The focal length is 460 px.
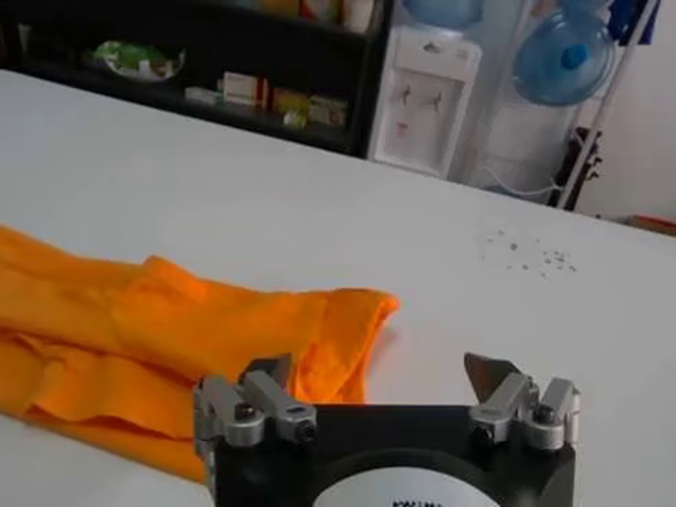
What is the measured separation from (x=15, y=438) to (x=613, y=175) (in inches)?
81.83

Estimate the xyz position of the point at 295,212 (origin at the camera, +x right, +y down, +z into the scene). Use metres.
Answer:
(-0.049, -0.047, 0.531)

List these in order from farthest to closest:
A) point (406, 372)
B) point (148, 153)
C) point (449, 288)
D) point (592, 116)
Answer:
point (592, 116) > point (148, 153) > point (449, 288) > point (406, 372)

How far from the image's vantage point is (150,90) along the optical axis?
1844 millimetres

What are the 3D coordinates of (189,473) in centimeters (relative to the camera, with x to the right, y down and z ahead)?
(-8.4, 12.4, 25.9)

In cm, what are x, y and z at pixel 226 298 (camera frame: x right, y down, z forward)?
(-8.9, 3.6, 36.7)

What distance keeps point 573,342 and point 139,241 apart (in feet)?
1.374

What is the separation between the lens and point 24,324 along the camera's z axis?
324 mm

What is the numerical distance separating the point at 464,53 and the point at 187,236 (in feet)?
4.069

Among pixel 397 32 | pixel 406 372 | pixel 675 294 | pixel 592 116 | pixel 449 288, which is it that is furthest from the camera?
pixel 592 116

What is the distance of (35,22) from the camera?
200.3cm

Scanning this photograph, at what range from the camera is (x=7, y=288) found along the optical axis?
354mm

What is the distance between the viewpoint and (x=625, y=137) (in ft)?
5.692

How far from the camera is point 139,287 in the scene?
0.355 m

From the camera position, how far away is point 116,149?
23.49 inches

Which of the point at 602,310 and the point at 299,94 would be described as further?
the point at 299,94

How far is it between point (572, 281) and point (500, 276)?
0.290 ft

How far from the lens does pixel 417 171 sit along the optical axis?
1616 millimetres

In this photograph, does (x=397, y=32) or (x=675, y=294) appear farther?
(x=397, y=32)

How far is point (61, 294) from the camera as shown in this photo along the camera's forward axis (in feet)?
1.157

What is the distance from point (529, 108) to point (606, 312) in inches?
59.21

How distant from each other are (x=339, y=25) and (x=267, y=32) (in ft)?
1.181

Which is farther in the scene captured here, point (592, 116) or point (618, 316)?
point (592, 116)
